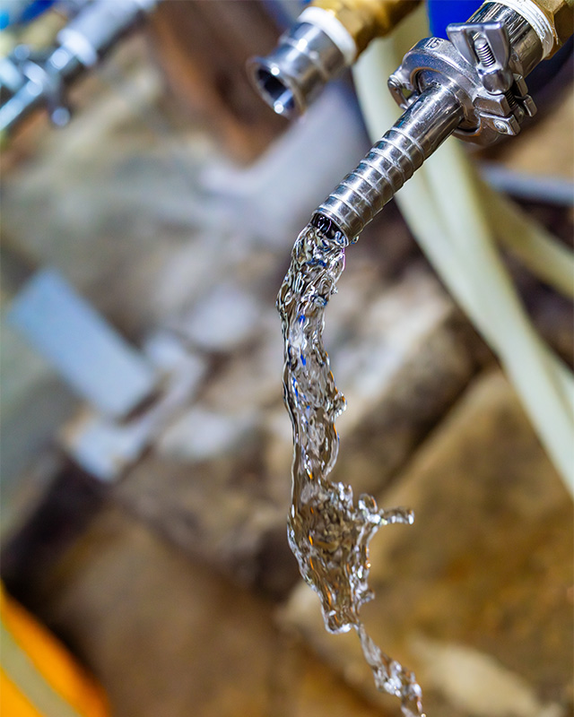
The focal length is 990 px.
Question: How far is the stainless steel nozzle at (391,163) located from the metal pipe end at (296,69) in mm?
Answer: approx. 119 millimetres

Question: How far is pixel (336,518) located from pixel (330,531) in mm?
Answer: approx. 8 millimetres

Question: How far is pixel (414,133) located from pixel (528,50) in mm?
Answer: approx. 53 millimetres

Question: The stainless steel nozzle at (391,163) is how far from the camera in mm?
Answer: approx. 385 millimetres

